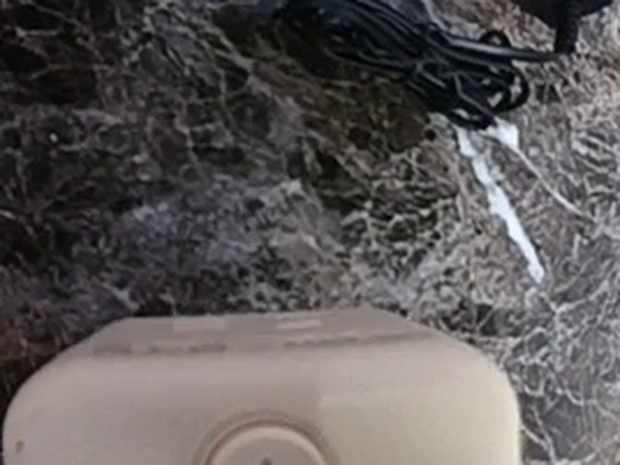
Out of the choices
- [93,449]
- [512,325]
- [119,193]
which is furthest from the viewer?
[512,325]

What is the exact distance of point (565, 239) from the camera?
0.224m

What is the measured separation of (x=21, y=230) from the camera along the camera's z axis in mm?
148

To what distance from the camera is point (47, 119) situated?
151 millimetres

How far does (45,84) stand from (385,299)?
3.68 inches

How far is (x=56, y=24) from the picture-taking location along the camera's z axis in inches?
5.96

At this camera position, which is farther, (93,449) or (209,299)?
(209,299)

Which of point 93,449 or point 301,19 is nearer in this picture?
point 93,449

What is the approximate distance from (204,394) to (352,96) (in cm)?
12.1

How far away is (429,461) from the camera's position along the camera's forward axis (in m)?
0.081

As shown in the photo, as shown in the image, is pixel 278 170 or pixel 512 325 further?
pixel 512 325

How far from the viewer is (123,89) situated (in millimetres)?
159

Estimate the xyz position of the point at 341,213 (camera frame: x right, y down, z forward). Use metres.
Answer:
(0.007, -0.004, 0.185)

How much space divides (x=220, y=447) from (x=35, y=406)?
0.76 inches

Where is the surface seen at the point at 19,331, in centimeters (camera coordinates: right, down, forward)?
(-5.6, 2.0, 14.8)

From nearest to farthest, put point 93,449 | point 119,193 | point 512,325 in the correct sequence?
point 93,449 < point 119,193 < point 512,325

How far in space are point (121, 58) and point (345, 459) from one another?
0.352 feet

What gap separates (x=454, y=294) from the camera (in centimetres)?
20.2

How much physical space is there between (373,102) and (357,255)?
0.037 m

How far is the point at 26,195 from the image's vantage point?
0.149 meters

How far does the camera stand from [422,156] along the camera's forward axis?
0.648ft

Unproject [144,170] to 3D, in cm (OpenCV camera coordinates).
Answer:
(-3.4, -1.3, 16.1)
